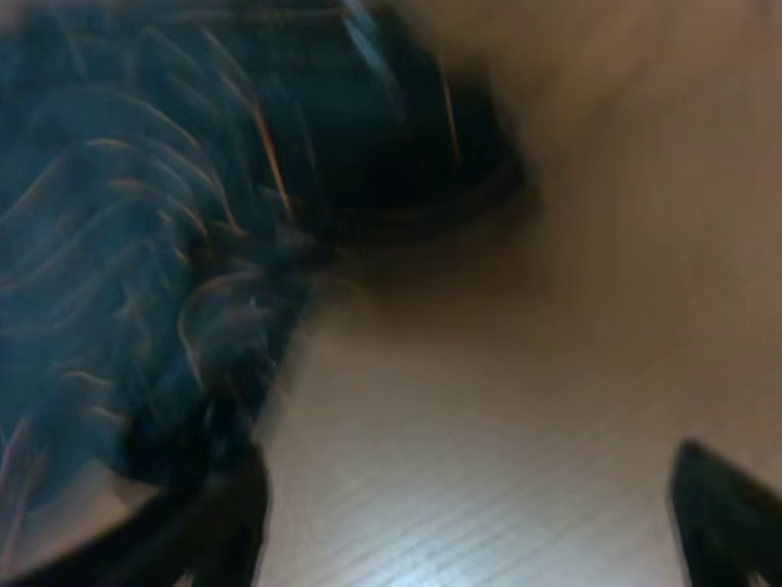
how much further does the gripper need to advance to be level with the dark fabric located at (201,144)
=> approximately 0.131 m
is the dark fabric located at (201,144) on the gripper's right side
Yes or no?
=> no
